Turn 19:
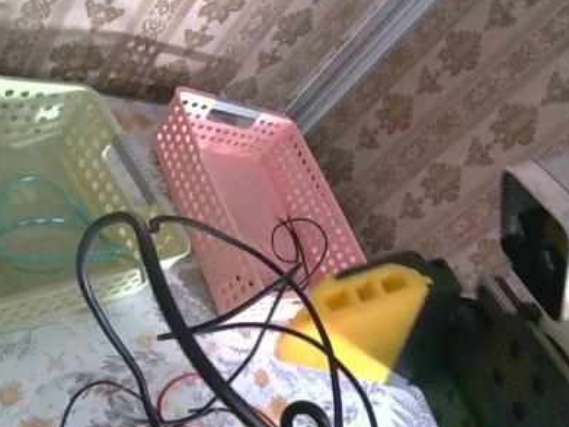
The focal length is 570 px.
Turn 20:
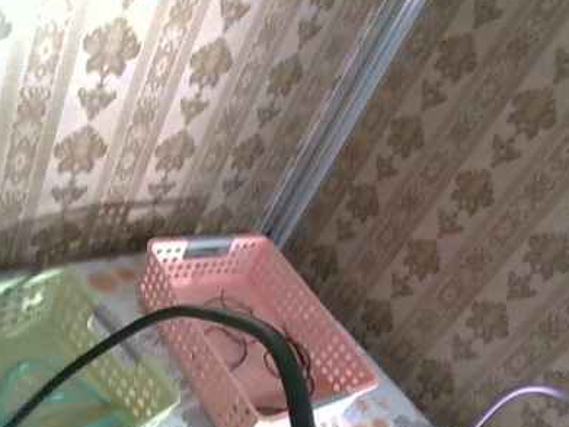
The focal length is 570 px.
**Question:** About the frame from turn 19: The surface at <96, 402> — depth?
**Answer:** 47.4 centimetres.

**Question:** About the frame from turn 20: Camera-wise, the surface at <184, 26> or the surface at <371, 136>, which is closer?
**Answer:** The surface at <184, 26>.

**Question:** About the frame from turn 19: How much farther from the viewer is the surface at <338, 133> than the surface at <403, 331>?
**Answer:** 77.1 centimetres.

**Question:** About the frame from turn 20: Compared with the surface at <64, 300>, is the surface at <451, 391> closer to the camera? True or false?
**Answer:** False.

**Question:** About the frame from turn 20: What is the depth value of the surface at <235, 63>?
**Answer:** 76.5 centimetres.

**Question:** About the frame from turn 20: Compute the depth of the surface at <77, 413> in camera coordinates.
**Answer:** 58.3 centimetres.

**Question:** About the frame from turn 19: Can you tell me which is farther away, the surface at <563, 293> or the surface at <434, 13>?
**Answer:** The surface at <434, 13>.

